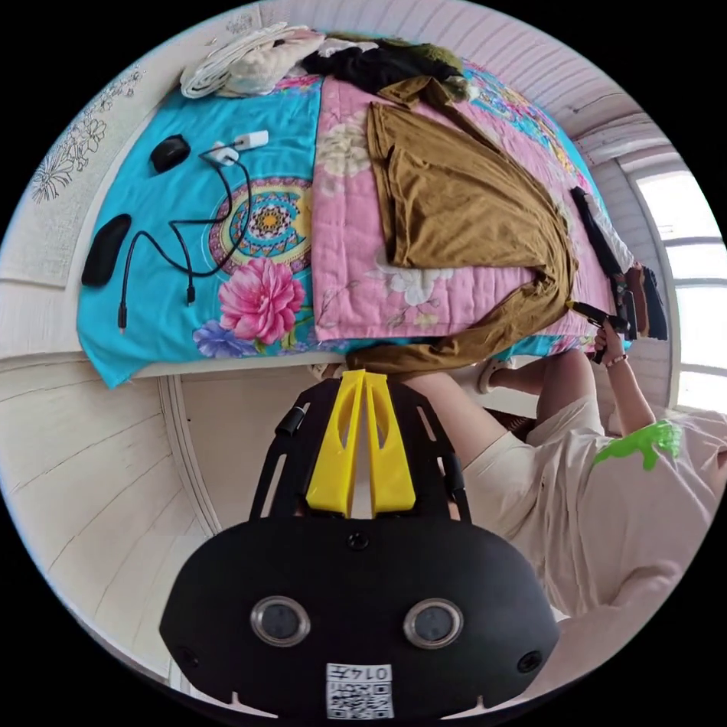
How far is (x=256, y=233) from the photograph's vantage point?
0.243 meters

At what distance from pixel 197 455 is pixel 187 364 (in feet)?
2.343

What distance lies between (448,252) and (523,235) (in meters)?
0.240

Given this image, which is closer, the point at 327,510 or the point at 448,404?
the point at 327,510

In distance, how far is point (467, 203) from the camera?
297mm

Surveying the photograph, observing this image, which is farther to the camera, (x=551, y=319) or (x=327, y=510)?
(x=551, y=319)

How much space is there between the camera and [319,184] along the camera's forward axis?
0.246 meters

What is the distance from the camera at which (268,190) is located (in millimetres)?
241

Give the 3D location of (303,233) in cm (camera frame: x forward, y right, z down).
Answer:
(25.8, -8.2, -17.8)

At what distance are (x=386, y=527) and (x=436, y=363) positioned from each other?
31.9 centimetres

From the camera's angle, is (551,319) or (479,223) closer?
(479,223)

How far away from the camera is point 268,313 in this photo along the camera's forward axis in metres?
0.268

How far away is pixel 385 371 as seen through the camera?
34.5 centimetres

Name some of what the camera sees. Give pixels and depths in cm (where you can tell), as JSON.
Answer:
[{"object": "person", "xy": [609, 487]}, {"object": "bed", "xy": [349, 301], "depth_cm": 28.2}]

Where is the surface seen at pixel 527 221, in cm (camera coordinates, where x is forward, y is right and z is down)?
(34.3, 37.6, -33.2)

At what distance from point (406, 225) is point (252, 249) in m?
0.217

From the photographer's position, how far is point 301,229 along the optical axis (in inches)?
10.11

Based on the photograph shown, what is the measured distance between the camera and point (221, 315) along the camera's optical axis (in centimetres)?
25.3
